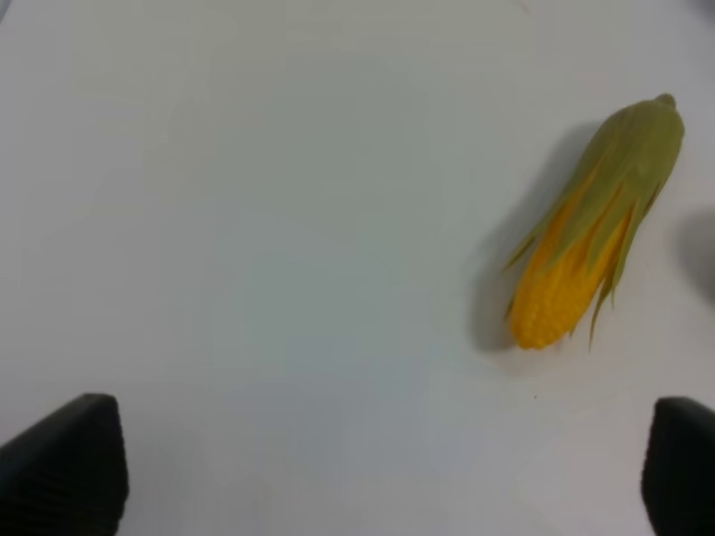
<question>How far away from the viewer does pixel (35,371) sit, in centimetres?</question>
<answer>39.4 cm</answer>
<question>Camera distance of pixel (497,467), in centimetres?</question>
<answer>37.6 cm</answer>
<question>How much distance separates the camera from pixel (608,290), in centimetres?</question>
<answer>40.4 cm</answer>
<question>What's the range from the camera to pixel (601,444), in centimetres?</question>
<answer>38.5 cm</answer>
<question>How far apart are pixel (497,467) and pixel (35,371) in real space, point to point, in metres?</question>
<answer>0.268 m</answer>
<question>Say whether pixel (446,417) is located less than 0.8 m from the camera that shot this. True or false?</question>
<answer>true</answer>
